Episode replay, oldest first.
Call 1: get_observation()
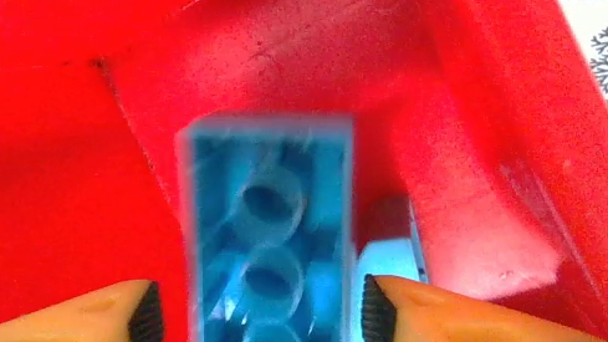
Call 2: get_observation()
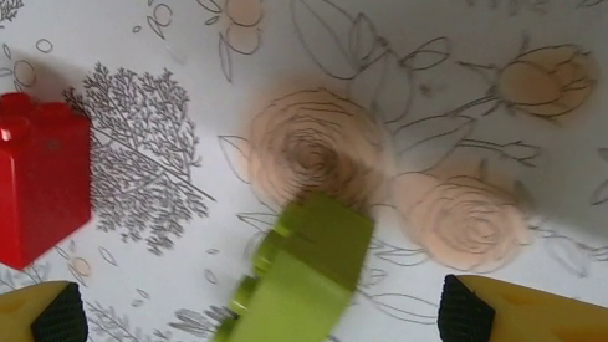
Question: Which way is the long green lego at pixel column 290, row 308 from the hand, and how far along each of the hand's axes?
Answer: 7 mm right, 14 mm down, 11 mm forward

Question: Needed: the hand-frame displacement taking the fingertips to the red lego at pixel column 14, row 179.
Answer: 66 mm left, 1 mm up, 42 mm forward

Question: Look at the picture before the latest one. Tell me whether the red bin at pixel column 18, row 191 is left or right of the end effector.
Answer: left

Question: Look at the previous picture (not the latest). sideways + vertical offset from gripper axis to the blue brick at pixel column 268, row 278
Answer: 1 mm right, 8 mm up

